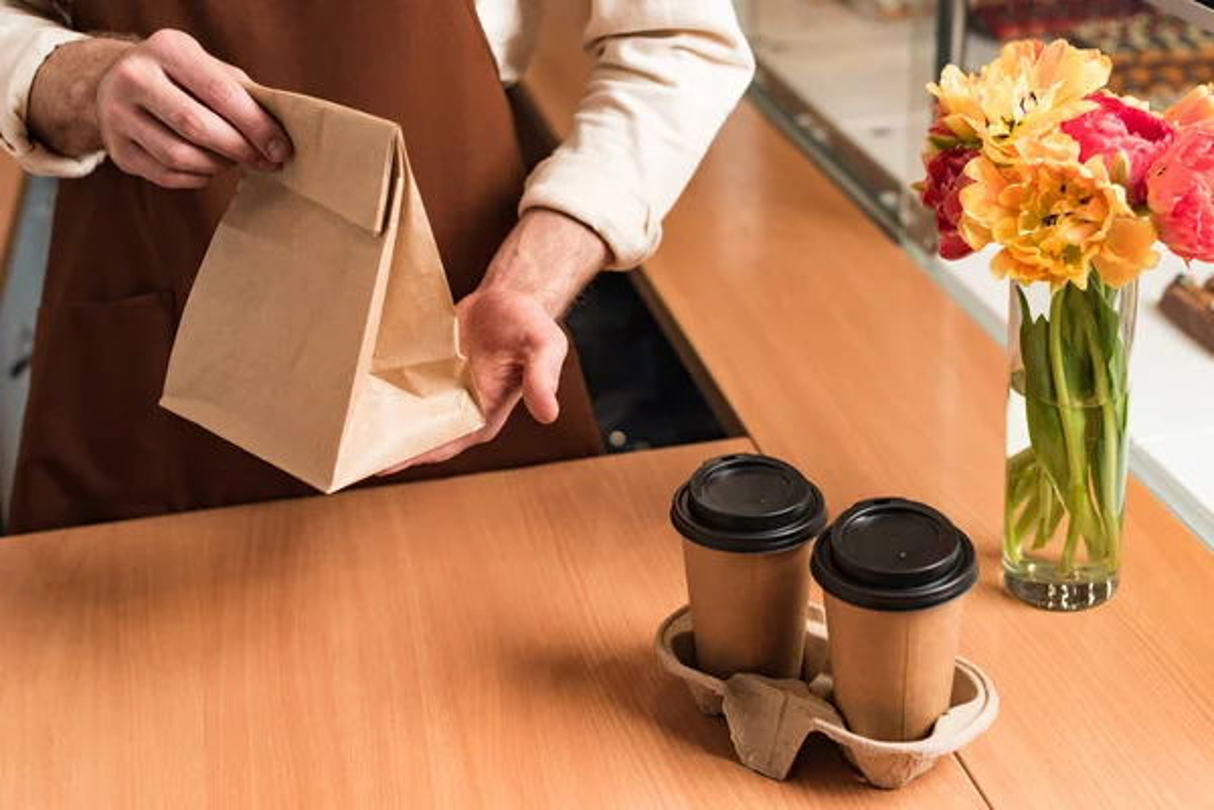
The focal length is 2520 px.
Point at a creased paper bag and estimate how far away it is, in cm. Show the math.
Position in the image: (324, 310)
Edges: (324, 104), (324, 489)
Span in the image = 489 − 104 = 385 px
Physical span ≈ 23.0 cm
Distance from the camera = focal length × physical span / span in the image = 2520 × 23.0 / 385 = 150.5 cm
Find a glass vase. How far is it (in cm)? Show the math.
Position in the image: (1065, 442)
Edges: (1057, 608), (1073, 284)
Span in the image = √((1073 − 1057)² + (608 − 284)²) = 324 px
Physical span ≈ 20.2 cm
Distance from the camera = focal length × physical span / span in the image = 2520 × 20.2 / 324 = 157.1 cm
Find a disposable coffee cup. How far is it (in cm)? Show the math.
Position in the image: (893, 614)
Edges: (893, 740), (895, 499)
Span in the image = √((895 − 893)² + (740 − 499)²) = 241 px
Physical span ≈ 13.5 cm
Distance from the camera = focal length × physical span / span in the image = 2520 × 13.5 / 241 = 141.2 cm
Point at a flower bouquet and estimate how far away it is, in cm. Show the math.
Position in the image: (1067, 280)
Edges: (1063, 41), (1071, 608)
Span in the image = √((1071 − 1063)² + (608 − 41)²) = 567 px
Physical span ≈ 33.6 cm
Distance from the camera = focal length × physical span / span in the image = 2520 × 33.6 / 567 = 149.3 cm
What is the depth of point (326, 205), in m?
1.496
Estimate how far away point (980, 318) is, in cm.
205.5
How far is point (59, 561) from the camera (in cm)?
173.7
